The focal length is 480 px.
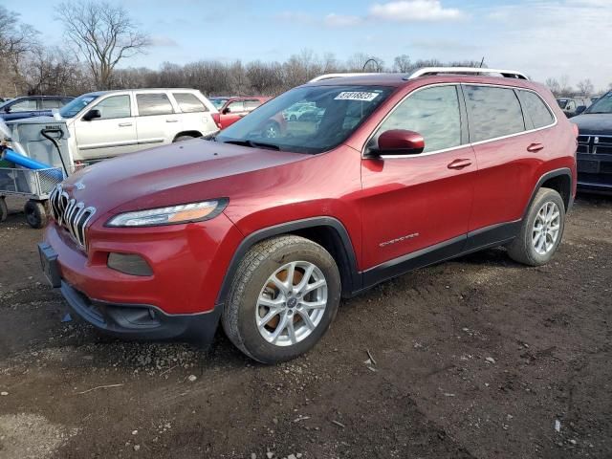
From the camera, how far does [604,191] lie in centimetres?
723

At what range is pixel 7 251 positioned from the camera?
5.31 meters

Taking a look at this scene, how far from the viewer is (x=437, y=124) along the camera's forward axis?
3.61 metres

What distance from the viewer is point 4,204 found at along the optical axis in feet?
22.1

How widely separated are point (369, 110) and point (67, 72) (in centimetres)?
5272

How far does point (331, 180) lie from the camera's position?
2.94 meters

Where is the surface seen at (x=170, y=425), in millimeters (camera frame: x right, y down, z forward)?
(-691, 999, 2471)

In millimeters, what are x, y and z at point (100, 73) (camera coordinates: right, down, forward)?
(-26427, -20144, 62312)

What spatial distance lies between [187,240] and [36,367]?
4.63 feet

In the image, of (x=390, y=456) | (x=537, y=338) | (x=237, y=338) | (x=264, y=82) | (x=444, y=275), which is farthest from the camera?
(x=264, y=82)

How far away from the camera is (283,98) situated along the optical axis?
13.7ft

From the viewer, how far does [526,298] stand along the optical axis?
4.01 meters

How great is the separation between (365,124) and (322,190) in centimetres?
62

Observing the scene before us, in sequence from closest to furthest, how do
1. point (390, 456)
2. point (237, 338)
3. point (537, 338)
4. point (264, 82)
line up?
point (390, 456) → point (237, 338) → point (537, 338) → point (264, 82)

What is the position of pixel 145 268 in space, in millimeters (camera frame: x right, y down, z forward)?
(-825, 199, 2490)

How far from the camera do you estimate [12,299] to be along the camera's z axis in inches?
156

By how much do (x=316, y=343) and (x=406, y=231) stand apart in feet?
3.27

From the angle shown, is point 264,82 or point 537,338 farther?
point 264,82

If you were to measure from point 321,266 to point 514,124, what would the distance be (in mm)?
2386

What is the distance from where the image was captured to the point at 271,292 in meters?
2.90

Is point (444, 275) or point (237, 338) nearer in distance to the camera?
point (237, 338)

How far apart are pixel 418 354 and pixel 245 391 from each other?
1152 mm

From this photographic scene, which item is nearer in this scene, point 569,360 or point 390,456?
point 390,456
